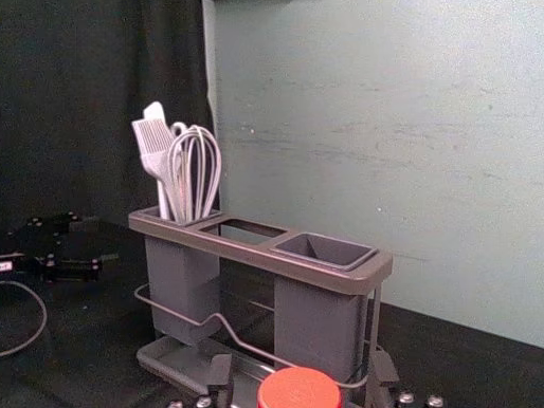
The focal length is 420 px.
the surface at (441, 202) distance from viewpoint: 78.0 centimeters
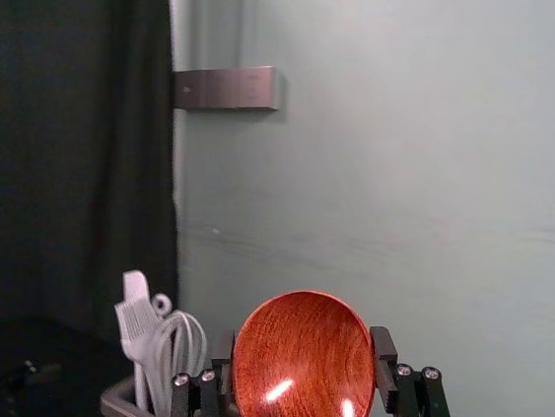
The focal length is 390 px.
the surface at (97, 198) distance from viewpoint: 87.4 centimeters
